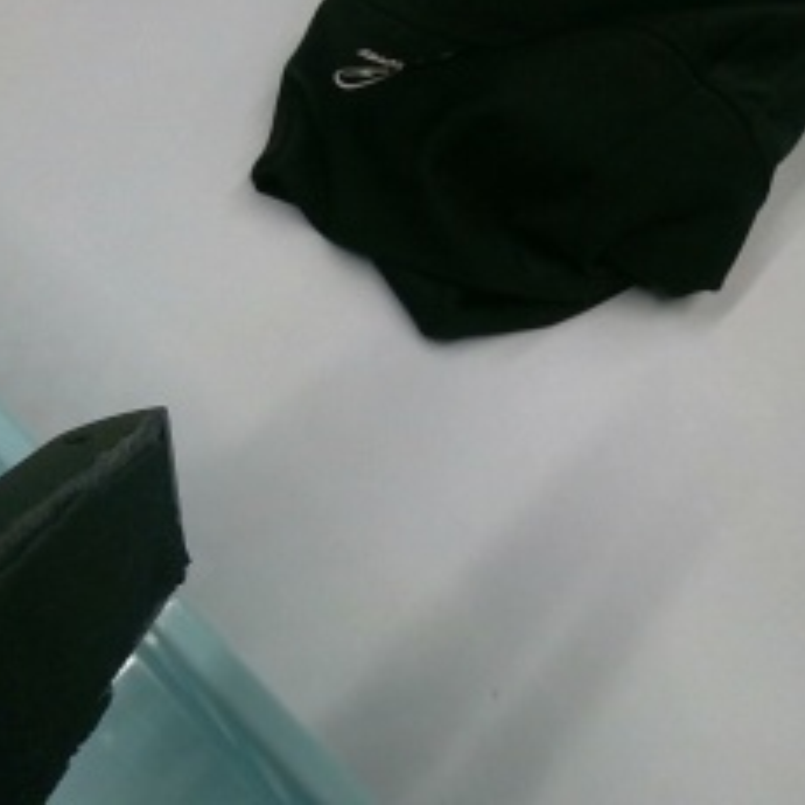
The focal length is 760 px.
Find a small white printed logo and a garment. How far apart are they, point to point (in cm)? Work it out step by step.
Small white printed logo: pixel (355, 78), depth ≈ 26.2 cm
Garment: pixel (540, 120), depth ≈ 22.9 cm
Gap across the image ≈ 6.7 cm
Depth gap = 26.2 - 22.9 = 3.3 cm
Total distance = sqrt(gap across the image^2 + depth gap^2) = sqrt(6.7^2 + 3.3^2) = 7.5 cm
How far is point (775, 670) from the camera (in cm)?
20.7
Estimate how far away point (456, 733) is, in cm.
19.0
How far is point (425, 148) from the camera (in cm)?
23.4
